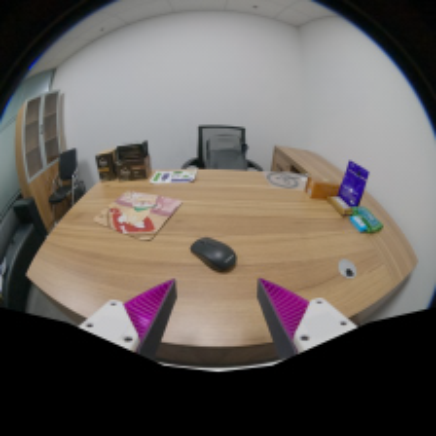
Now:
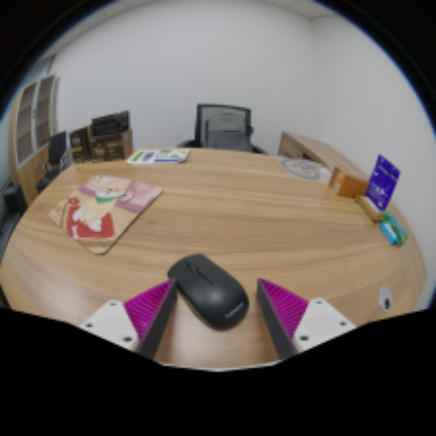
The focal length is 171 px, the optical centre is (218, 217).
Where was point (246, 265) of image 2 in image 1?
[236, 241]
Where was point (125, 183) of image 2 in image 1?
[154, 198]
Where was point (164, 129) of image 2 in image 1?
[169, 148]
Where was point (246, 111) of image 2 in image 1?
[241, 131]
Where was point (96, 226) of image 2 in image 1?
[140, 225]
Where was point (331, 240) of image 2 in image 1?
[296, 228]
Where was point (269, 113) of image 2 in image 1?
[262, 129]
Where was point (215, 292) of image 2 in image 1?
[218, 250]
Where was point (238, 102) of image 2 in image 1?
[233, 121]
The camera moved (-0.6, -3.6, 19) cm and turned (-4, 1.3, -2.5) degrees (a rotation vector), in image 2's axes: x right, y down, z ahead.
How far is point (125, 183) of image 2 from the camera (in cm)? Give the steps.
Same point in image 1: (154, 198)
Lens distortion: too large to triangulate
Estimated depth ≈ 36.9 cm
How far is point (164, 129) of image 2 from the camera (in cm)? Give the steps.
Same point in image 1: (169, 148)
Lens distortion: too large to triangulate
Estimated depth ≈ 152.6 cm
